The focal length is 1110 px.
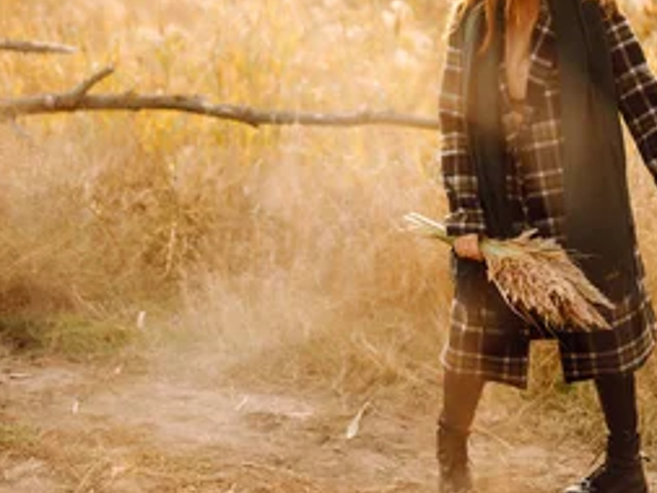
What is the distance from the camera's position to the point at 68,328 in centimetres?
513

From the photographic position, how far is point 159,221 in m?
5.70

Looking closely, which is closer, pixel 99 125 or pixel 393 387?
pixel 393 387

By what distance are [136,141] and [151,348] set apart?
1577mm

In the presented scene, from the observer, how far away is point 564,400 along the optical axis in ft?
14.1

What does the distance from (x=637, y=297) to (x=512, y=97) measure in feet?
2.40

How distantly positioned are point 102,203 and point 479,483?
9.19 ft

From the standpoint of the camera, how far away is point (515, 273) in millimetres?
3148

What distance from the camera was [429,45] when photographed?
6.40 metres

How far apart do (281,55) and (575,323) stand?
368cm

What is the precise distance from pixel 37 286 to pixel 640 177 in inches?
114

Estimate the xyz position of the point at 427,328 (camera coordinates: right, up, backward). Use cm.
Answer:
(43, -35, -480)

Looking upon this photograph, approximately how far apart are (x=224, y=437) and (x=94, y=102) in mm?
1961

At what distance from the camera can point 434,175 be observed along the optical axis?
17.7 ft

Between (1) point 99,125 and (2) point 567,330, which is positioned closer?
(2) point 567,330

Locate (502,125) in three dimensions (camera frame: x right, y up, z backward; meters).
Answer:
(0.53, 0.37, -3.33)

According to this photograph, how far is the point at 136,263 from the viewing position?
5.47 meters

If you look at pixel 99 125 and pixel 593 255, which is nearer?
pixel 593 255

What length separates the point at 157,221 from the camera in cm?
570

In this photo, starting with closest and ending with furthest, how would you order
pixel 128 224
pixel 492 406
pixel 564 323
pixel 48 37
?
pixel 564 323 < pixel 492 406 < pixel 128 224 < pixel 48 37

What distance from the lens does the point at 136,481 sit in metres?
3.83

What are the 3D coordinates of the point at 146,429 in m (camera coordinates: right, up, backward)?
(-0.68, -0.69, -4.27)

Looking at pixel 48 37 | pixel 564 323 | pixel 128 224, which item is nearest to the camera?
pixel 564 323
